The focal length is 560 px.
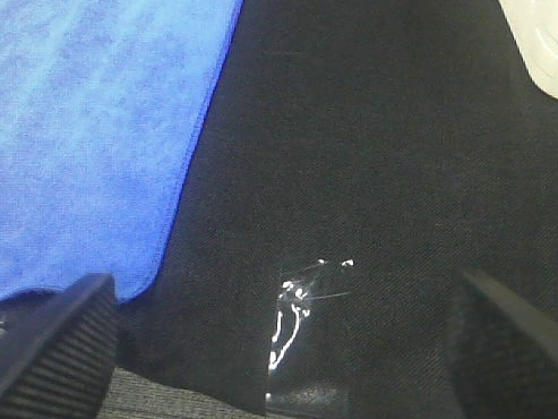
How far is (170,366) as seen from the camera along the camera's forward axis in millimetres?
336

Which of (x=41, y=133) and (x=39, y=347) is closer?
(x=39, y=347)

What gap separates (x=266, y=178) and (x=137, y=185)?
0.089 metres

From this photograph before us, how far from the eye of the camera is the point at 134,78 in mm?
440

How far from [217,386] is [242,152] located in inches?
6.25

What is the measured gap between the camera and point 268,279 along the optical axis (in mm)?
358

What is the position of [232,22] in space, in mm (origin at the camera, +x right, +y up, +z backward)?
(-39, 157, -466)

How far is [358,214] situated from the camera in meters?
0.376

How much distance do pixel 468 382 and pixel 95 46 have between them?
425 mm

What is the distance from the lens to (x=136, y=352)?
0.340 meters

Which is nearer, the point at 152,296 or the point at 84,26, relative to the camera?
the point at 152,296

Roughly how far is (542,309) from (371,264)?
102 millimetres

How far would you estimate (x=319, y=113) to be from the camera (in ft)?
1.369

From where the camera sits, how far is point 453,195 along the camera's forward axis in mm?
380

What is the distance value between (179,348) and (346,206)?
0.454 ft

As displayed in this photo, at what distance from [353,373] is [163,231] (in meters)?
0.147

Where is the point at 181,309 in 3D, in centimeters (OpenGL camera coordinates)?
(-5.9, -6.1, -35.1)

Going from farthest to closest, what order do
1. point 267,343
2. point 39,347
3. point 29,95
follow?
1. point 29,95
2. point 267,343
3. point 39,347

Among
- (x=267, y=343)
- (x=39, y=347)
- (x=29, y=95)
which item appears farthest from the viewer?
(x=29, y=95)

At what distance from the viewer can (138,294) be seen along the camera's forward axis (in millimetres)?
356

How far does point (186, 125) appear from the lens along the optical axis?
416 mm

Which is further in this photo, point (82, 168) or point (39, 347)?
point (82, 168)

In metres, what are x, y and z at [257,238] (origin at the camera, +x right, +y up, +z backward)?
(-0.014, -0.019, -0.371)
